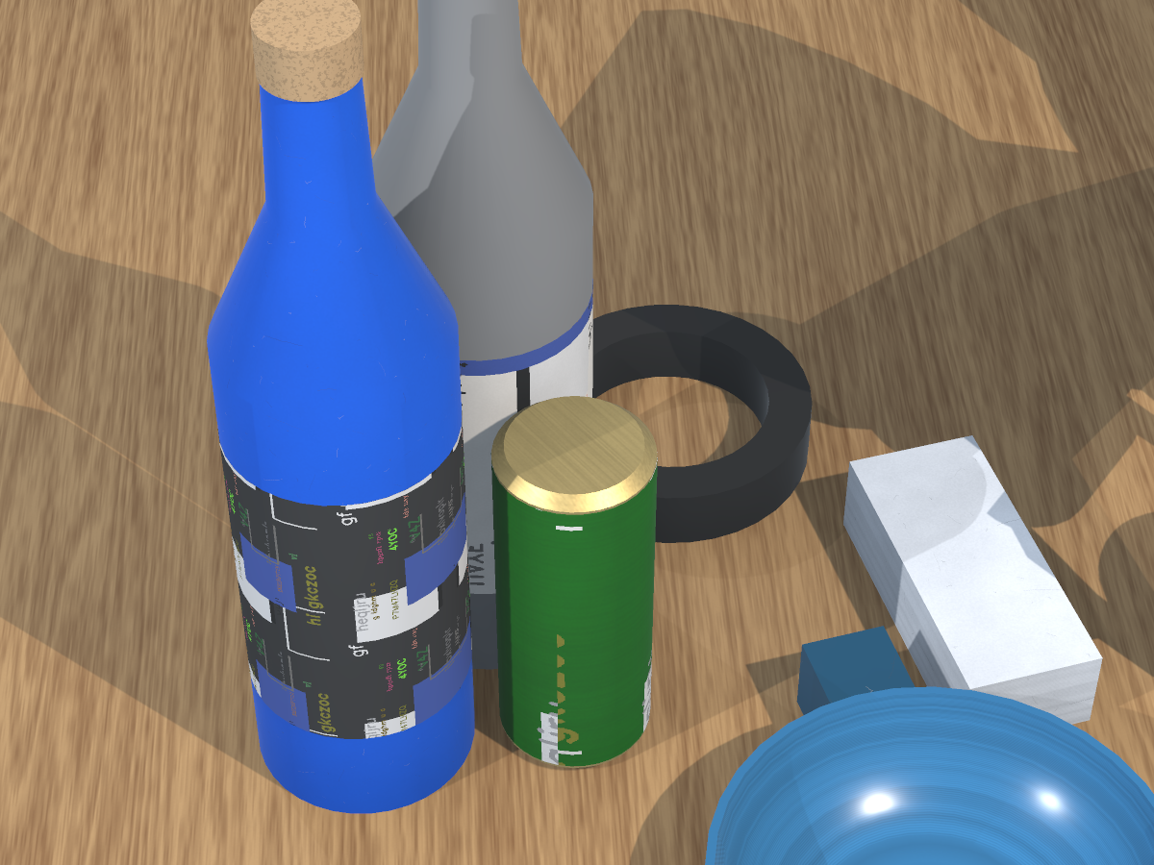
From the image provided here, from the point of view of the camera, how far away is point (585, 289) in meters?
0.856

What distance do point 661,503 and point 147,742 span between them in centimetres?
20.7

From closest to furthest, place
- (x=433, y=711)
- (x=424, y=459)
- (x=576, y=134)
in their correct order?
1. (x=424, y=459)
2. (x=433, y=711)
3. (x=576, y=134)

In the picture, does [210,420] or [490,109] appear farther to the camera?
[210,420]

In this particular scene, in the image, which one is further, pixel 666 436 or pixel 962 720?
pixel 666 436

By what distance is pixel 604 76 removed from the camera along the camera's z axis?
47.47 inches

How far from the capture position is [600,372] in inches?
41.09

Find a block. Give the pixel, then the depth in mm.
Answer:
(968, 580), 935 mm

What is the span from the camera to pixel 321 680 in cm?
85.5

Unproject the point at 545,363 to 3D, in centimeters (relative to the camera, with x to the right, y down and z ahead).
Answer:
(-1.0, -2.2, 85.5)

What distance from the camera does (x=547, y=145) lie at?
820mm

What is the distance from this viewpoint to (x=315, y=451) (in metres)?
0.782

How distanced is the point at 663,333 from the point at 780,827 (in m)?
0.242

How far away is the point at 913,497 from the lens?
964 millimetres

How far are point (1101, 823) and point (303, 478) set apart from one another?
11.47 inches

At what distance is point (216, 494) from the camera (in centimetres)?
101.2

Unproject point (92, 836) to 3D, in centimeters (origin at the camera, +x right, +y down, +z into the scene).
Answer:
(-16.4, 13.7, 89.5)

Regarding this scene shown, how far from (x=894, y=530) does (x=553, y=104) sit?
32.5 cm
